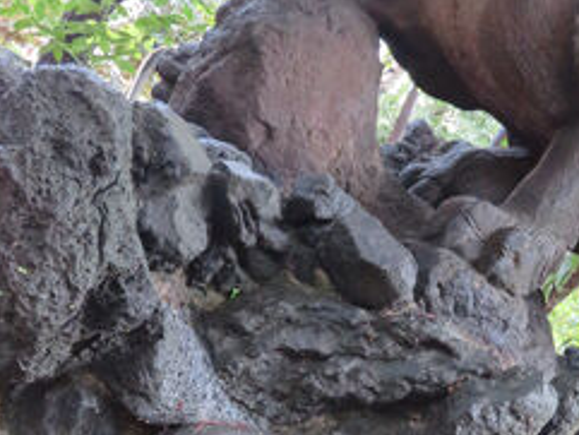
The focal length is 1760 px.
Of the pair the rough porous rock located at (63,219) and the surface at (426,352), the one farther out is the surface at (426,352).
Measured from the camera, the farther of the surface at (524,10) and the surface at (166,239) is the surface at (524,10).
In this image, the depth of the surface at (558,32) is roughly 2.34 m.
